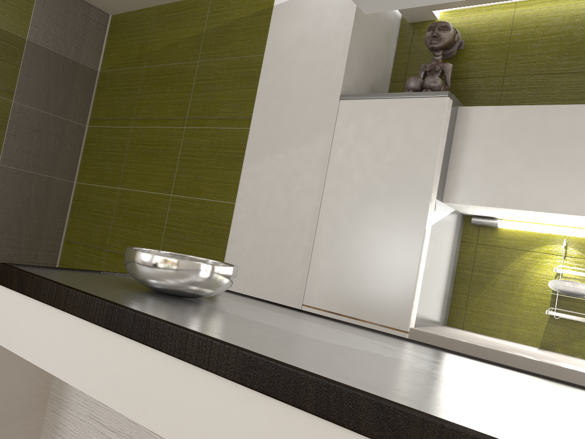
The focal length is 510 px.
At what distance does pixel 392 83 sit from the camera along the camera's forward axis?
9.25 feet

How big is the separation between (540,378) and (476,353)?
801 mm

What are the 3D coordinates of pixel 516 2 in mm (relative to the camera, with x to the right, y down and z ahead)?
(1101, -1067, 2494)

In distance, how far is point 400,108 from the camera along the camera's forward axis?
2.25m

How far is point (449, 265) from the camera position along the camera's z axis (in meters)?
2.37

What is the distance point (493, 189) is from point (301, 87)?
108 cm

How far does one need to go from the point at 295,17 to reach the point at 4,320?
81.3 inches

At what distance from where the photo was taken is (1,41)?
3.14m

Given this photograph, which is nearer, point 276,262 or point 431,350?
point 431,350

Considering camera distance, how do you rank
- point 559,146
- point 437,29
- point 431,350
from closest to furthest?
point 431,350, point 559,146, point 437,29

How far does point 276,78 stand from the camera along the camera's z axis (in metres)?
2.69

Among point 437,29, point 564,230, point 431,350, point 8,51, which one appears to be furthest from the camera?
point 8,51

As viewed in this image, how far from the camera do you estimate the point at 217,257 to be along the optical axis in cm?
273

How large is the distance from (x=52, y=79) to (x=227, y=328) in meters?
3.06

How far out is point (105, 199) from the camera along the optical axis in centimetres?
340

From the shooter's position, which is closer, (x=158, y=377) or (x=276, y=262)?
(x=158, y=377)

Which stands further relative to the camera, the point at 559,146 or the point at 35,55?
the point at 35,55

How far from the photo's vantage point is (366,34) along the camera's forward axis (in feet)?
8.44

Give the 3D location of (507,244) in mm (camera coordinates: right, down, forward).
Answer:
(994, 115, 2340)

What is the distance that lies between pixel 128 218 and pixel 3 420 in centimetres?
195

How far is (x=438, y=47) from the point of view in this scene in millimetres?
2478

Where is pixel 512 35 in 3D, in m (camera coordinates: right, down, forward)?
(1.08, -0.90, 2.48)

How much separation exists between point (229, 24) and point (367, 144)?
1246mm
